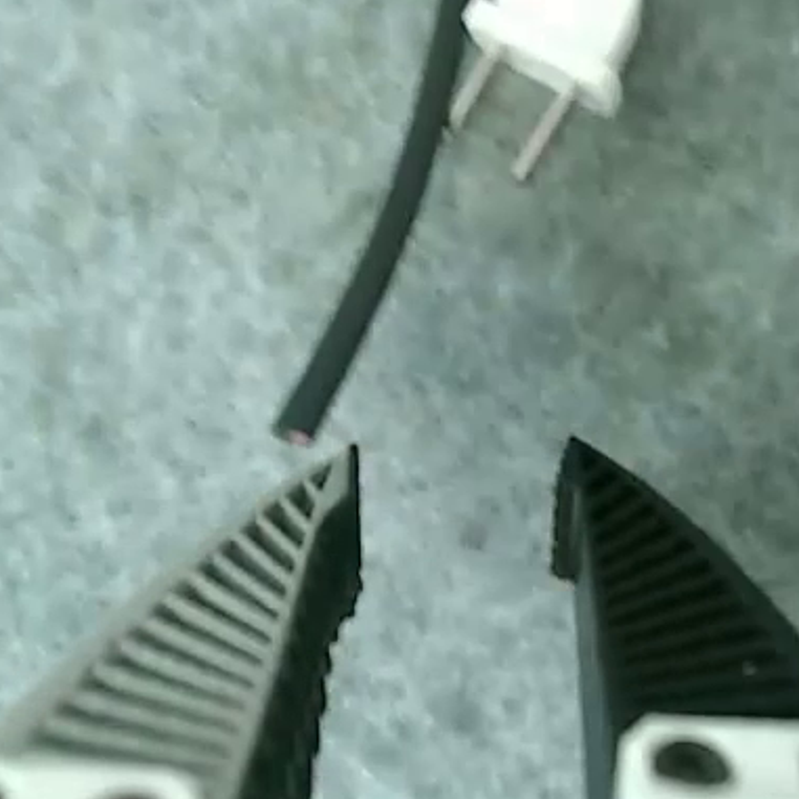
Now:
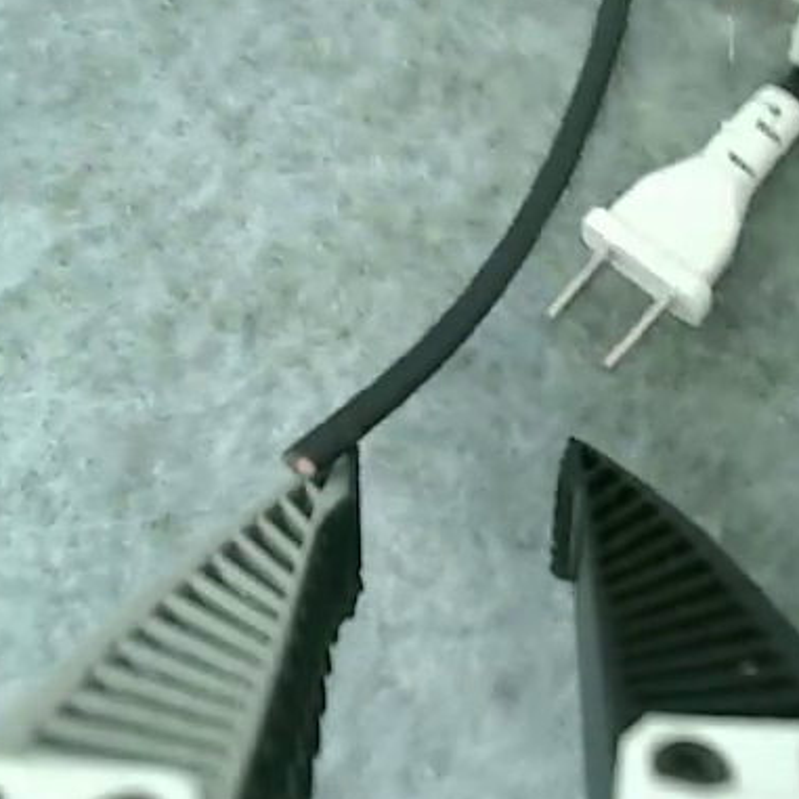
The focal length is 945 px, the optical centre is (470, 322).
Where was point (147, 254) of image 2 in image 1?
[15, 147]
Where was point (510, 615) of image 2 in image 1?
[464, 461]
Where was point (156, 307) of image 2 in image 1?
[37, 203]
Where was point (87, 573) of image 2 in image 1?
[28, 492]
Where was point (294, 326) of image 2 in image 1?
[185, 197]
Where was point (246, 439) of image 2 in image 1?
[159, 328]
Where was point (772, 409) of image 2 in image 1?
[712, 197]
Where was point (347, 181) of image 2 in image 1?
[210, 24]
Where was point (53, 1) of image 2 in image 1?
out of view
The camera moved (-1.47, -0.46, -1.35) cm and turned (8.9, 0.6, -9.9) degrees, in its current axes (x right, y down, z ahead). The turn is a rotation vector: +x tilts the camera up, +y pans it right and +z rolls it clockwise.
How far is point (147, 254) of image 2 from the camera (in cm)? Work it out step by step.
Same point in image 1: (15, 147)
Lens distortion: small
Without the rotation = (15, 147) rotated by (-8.9, -0.6, 9.9) degrees = (37, 220)
Parallax in x = 37 - 147 = -110 px
Pixels from centre = 37 - 470 = -433 px
Depth = (focal length * move right - pixels from centre * move ahead) / parallax = (945 * (-1.47) - (-433) * (-1.35)) / (-110) = (-1389.15 - 584.55) / (-110) = -1973.7 / (-110) = 17.9 cm
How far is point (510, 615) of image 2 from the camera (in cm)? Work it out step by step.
Same point in image 1: (464, 461)
Lens distortion: small
Without the rotation = (464, 461) rotated by (-8.9, -0.6, 9.9) degrees = (416, 611)
Parallax in x = 416 - 510 = -94 px
Pixels from centre = 416 - 470 = -54 px
Depth = (focal length * move right - pixels from centre * move ahead) / parallax = (945 * (-1.47) - (-54) * (-1.35)) / (-94) = (-1389.15 - 72.9) / (-94) = -1462.05 / (-94) = 15.6 cm
